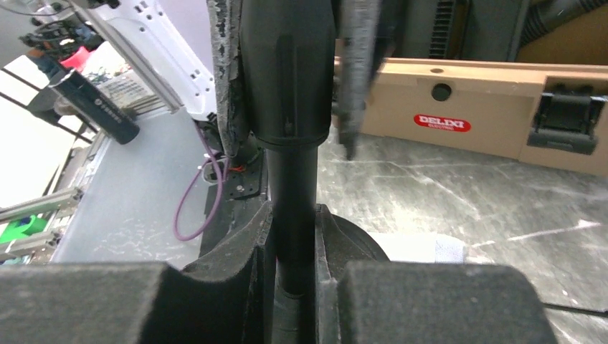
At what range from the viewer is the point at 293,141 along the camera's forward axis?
9.4 cm

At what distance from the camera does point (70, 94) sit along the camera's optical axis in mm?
700

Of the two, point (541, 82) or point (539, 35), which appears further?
point (539, 35)

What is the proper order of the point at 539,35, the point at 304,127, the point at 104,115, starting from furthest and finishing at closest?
the point at 104,115
the point at 539,35
the point at 304,127

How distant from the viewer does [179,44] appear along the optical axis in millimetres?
437

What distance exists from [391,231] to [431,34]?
317mm

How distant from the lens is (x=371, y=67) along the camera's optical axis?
86mm

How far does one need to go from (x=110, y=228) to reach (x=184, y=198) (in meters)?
0.181

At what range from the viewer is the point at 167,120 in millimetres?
832

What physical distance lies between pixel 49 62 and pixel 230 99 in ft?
3.707

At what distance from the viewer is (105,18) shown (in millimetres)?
386

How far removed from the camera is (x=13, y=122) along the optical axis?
227.8 centimetres

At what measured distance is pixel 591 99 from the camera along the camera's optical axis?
0.963 ft

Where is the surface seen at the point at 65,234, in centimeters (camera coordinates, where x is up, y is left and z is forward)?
(-14.4, 54.7, 69.0)

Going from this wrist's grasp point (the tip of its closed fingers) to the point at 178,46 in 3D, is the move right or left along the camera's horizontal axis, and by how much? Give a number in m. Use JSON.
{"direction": "left", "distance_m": 0.178}

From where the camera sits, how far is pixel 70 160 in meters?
2.560

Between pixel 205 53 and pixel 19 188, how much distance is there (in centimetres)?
242.0

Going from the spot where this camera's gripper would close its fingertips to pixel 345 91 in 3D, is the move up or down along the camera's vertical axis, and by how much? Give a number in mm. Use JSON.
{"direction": "up", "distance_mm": 40}

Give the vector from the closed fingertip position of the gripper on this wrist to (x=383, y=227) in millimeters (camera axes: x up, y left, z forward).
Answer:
(-64, -112, 301)

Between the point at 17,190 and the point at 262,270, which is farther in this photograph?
the point at 17,190

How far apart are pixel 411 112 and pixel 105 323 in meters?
0.464

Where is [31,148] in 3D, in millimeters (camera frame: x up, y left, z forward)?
(168, 2140, 2364)

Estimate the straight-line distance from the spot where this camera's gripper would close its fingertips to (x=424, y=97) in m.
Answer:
0.324

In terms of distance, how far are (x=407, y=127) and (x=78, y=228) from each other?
72.7 centimetres

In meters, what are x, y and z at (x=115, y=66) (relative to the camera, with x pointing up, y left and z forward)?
(0.330, 0.614, 0.977)

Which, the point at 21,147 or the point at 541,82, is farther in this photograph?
the point at 21,147

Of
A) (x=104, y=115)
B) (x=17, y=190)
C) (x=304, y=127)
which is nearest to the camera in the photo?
(x=304, y=127)
